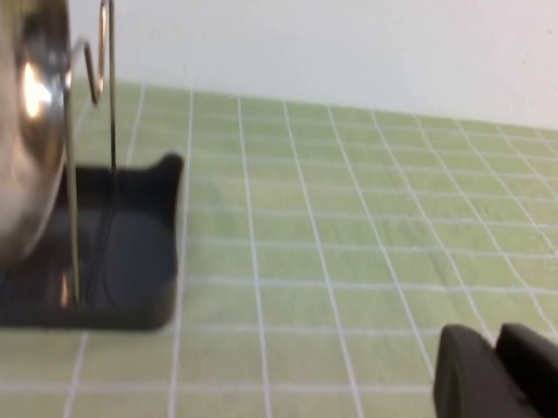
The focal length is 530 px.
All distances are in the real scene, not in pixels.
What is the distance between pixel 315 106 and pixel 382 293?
0.27 m

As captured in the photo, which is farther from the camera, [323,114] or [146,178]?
[323,114]

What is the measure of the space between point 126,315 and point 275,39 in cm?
34.6

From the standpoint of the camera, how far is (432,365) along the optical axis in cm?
30.7

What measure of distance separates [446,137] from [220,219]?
0.925 feet

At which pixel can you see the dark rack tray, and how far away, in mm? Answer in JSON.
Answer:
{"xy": [132, 245], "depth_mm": 342}

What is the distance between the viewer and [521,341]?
0.11m

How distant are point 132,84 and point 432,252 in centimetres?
32.9

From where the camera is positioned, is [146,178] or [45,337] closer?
[45,337]

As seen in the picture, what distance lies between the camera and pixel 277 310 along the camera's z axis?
0.32 m

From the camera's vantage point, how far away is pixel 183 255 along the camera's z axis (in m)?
0.34

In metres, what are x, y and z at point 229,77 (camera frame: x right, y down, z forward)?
(-0.049, -0.146, 0.543)

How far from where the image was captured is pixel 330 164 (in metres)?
0.46

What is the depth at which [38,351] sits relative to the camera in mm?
269

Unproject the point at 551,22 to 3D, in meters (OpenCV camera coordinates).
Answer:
(0.273, -0.198, 0.530)

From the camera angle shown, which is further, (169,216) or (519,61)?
(519,61)

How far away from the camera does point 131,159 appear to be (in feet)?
1.38

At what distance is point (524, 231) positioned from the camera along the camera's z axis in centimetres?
43.3
